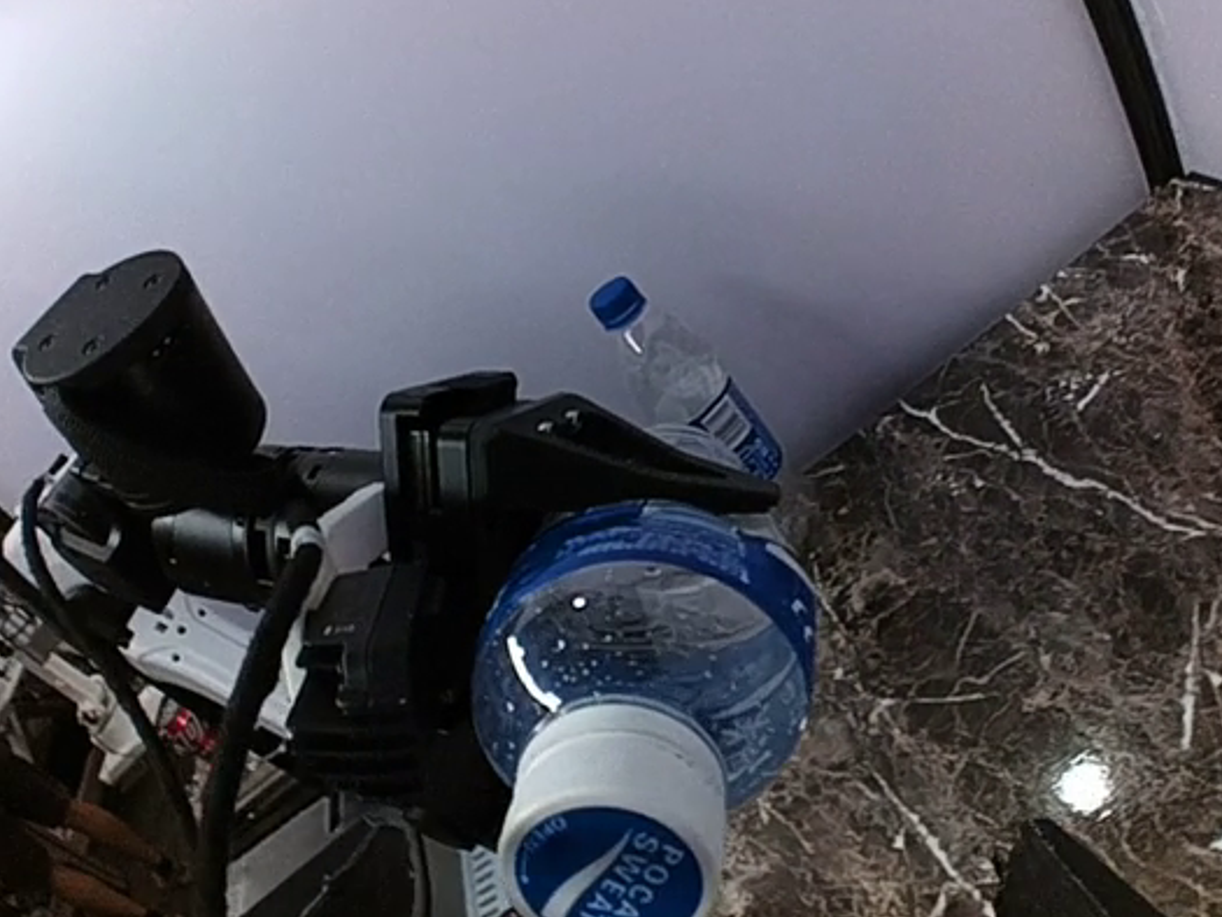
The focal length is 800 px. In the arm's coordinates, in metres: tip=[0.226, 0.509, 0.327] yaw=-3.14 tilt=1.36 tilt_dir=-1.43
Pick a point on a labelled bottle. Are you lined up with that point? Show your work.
Labelled bottle: at (657, 629)
Where the gripper would land if it went straight down: (707, 872)
Offset right in the picture: about -0.013 m
Offset up in the picture: about 0.049 m
Picture right, in the arm's axes = (cos(yaw), sin(yaw)) = (cos(-3.14), sin(-3.14)) = (-1.000, -0.002)
Picture up, in the arm's axes = (-sin(yaw), cos(yaw)) = (0.002, -1.000)
Move = offset right * picture right + offset up * picture up = -0.013 * (-1.000, -0.002) + 0.049 * (0.002, -1.000) = (0.013, -0.049) m
New position = tip + move = (0.226, 0.509) + (0.013, -0.049) = (0.239, 0.460) m
Distance to move = sqrt(0.013^2 + (-0.049)^2) = 0.051 m
Lined up (within 0.02 m)? 0.051 >= 0.02, so no
